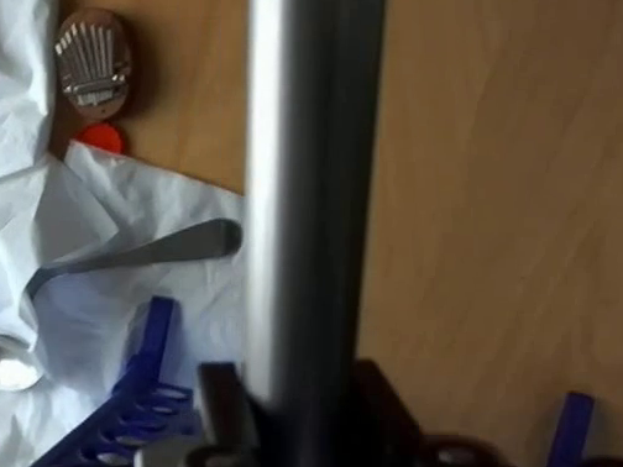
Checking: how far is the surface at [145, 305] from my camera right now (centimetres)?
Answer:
60.1 centimetres
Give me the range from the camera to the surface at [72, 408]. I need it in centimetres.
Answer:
60.1 centimetres
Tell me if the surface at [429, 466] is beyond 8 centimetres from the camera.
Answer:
Yes
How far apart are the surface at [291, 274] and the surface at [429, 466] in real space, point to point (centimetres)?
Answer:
3.4 centimetres
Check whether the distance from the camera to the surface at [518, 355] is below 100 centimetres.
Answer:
Yes
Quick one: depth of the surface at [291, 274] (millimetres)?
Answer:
139 millimetres
